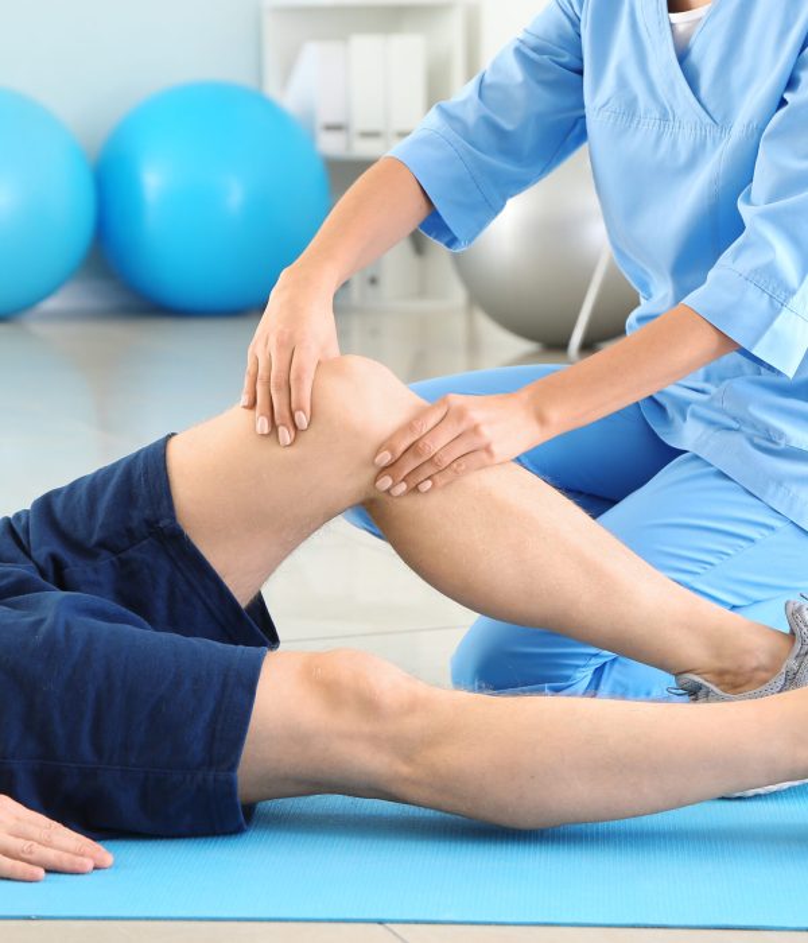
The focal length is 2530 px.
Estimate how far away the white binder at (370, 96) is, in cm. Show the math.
Opposite edges: (366, 34), (368, 156)
Real size ≈ 39.0 cm
Size in pixels = √((368 - 366)² + (156 - 34)²) = 122 px
Depth = focal length · real size / size in pixels = 2530 · 39.0 / 122 = 808.8 cm
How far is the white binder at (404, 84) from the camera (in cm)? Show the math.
Opposite edges: (394, 34), (394, 146)
Real size ≈ 35.4 cm
Size in pixels = 146 - 34 = 112 px
Depth = focal length · real size / size in pixels = 2530 · 35.4 / 112 = 799.7 cm
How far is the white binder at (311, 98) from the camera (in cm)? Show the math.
Opposite edges: (325, 41), (325, 156)
Real size ≈ 37.4 cm
Size in pixels = 156 - 41 = 115 px
Depth = focal length · real size / size in pixels = 2530 · 37.4 / 115 = 822.8 cm
